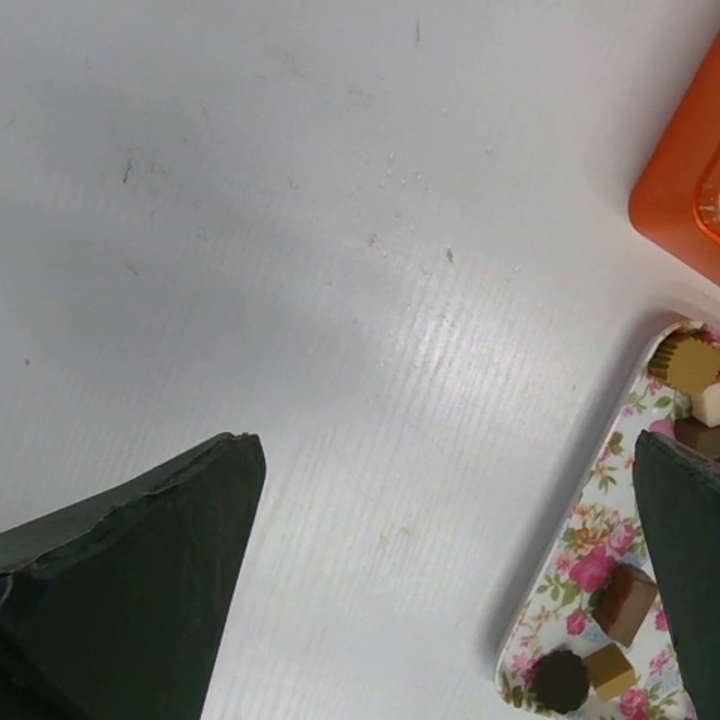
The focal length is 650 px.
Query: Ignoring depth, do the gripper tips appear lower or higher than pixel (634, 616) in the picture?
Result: higher
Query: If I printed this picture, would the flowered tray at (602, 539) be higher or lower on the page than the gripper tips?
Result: lower
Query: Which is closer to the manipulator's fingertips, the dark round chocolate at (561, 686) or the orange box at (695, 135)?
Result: orange box
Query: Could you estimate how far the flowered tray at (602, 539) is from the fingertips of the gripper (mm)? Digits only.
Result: 214
